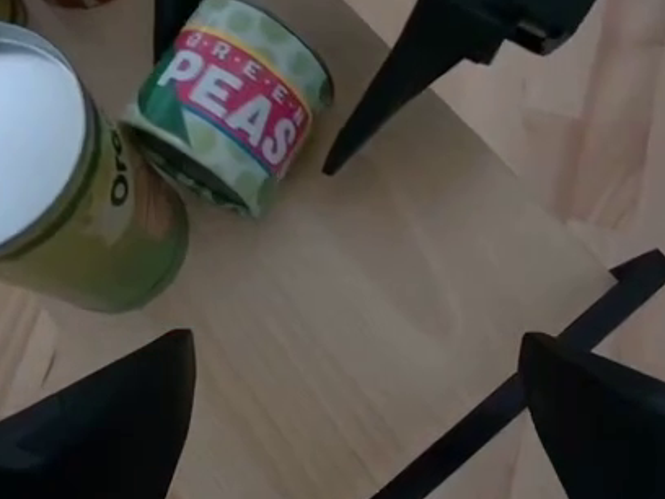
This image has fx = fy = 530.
Give me the depth of point (39, 419). Reply in plain English.
Answer:
Point (39, 419) sits about 64mm away.
What depth would a depth sensor at the camera report for point (323, 359)? Reply in plain English.
Answer:
215mm, roughly.
What distance is there between point (286, 186) and point (199, 247)? Reply in plain English.
Answer:
Best guess: 46mm.
Estimate, in the real 3D scene, the distance from point (286, 304) to point (323, 359). Reply in plain English.
Answer:
It comes to 28mm.
If I'm looking through this camera, how far away is point (286, 186)? Reply in plain English.
Answer:
Depth: 234mm.
